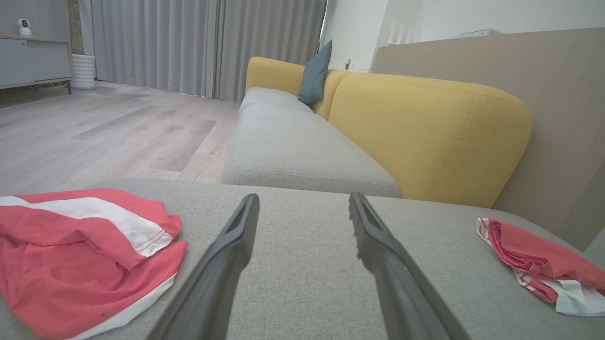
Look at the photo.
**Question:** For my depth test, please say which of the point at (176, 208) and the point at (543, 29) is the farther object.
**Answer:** the point at (543, 29)

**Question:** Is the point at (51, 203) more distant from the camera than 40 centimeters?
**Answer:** no

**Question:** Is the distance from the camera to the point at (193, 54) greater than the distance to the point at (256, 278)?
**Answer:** yes

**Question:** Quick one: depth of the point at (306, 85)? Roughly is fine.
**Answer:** 192 centimeters

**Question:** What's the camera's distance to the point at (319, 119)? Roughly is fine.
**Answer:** 142 centimeters

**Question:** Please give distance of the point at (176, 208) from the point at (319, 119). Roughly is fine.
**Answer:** 118 centimeters

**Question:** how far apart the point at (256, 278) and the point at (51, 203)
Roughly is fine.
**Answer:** 26 centimeters

